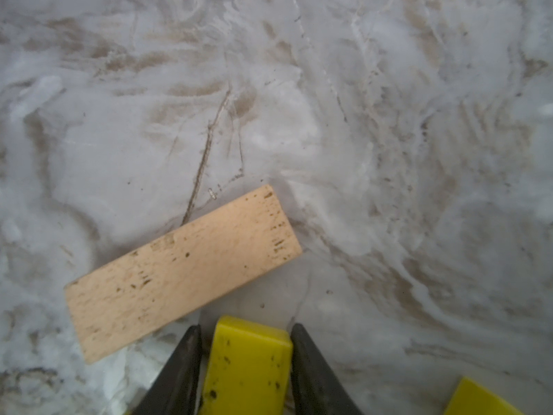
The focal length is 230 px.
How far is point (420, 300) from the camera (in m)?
0.098
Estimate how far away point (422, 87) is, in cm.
11.1
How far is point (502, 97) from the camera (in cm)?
11.0
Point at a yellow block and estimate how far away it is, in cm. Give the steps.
Location: (245, 385)
Edges: (208, 364), (288, 379)
Span in the image = √((288 - 208)² + (379 - 364)²) = 81 px
Physical span ≈ 2.8 cm
Depth = focal length × physical span / span in the image = 230 × 2.8 / 81 = 8.0 cm
